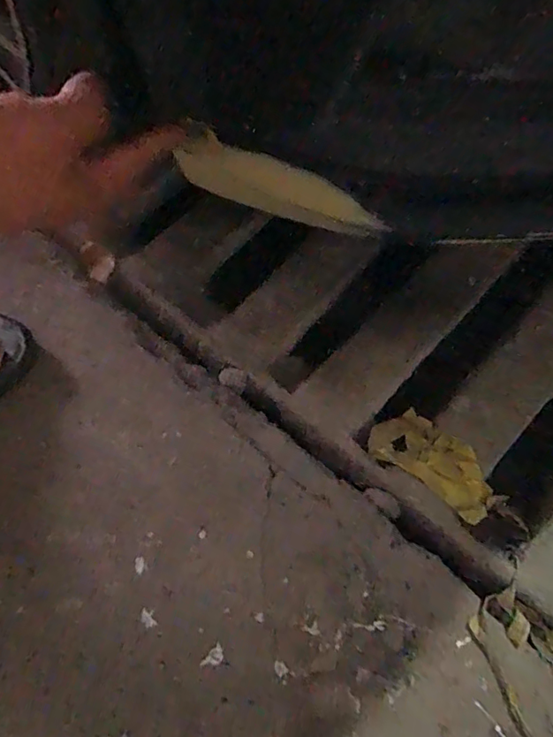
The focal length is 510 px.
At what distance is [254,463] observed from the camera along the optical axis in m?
0.457

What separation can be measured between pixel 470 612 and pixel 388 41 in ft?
1.361

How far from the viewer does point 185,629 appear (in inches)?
15.46

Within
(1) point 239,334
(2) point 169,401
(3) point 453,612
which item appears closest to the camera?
(3) point 453,612

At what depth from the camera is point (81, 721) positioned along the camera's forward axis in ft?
1.196

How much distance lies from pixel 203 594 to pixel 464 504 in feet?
0.791

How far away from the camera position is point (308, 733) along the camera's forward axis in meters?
0.369

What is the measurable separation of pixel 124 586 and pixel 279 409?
20.7 cm

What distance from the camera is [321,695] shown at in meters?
0.379

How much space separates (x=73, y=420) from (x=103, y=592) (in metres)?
0.148

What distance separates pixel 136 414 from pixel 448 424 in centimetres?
29.8

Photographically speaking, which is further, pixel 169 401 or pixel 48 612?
pixel 169 401

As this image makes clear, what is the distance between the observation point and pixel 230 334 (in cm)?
54.1

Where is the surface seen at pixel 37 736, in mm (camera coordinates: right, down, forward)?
(-169, 261, 361)

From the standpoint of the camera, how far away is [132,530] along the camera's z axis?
16.54 inches

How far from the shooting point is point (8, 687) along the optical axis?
37.4 cm

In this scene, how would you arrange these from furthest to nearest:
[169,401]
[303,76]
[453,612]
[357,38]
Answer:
[169,401], [453,612], [303,76], [357,38]

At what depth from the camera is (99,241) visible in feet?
1.924

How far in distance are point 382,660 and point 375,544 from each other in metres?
0.085

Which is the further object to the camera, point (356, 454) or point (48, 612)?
point (356, 454)

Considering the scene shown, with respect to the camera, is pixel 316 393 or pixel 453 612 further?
pixel 316 393

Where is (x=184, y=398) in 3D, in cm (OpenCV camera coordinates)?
(-8.8, 2.8, 48.4)

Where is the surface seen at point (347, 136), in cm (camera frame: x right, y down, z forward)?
(4.4, -14.4, 31.6)
